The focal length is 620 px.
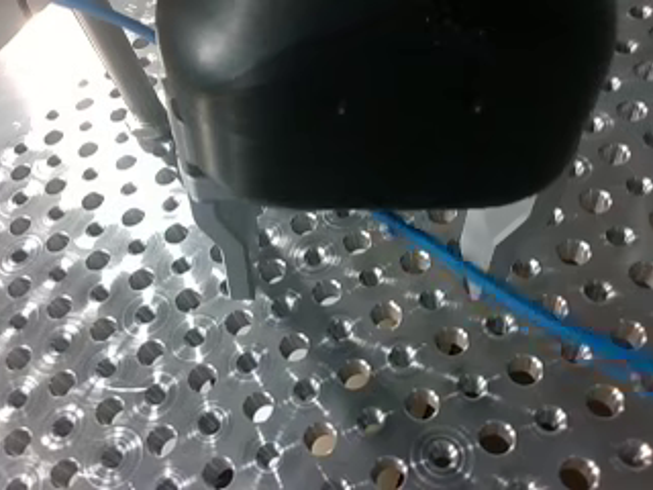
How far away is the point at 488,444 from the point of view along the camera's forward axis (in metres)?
0.16

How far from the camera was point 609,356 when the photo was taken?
6.38 inches

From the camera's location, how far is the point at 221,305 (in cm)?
19.3

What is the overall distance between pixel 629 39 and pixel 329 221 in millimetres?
126

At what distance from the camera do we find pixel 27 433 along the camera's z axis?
7.10 inches

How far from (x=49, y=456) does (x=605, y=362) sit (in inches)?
6.07

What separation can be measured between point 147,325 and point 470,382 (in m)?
0.10

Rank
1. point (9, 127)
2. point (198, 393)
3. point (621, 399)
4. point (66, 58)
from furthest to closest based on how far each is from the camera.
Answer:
1. point (66, 58)
2. point (9, 127)
3. point (198, 393)
4. point (621, 399)

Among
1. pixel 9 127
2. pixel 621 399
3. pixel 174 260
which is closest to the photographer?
pixel 621 399

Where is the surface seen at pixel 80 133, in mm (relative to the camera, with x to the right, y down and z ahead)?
(-100, -45, 253)

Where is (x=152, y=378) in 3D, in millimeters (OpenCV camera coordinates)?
(-52, 40, 183)

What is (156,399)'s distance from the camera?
179mm

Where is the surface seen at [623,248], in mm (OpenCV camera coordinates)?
(84, 1, 179)

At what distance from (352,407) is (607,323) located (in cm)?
7.2

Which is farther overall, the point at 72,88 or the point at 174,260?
the point at 72,88

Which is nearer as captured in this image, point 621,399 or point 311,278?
point 621,399

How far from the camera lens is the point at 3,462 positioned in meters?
0.18

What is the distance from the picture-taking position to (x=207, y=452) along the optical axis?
0.17 meters

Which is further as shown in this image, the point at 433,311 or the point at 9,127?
the point at 9,127

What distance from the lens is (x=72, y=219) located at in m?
0.23

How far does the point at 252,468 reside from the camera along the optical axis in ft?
0.53

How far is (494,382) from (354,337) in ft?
0.13

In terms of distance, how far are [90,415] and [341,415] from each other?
0.07 m
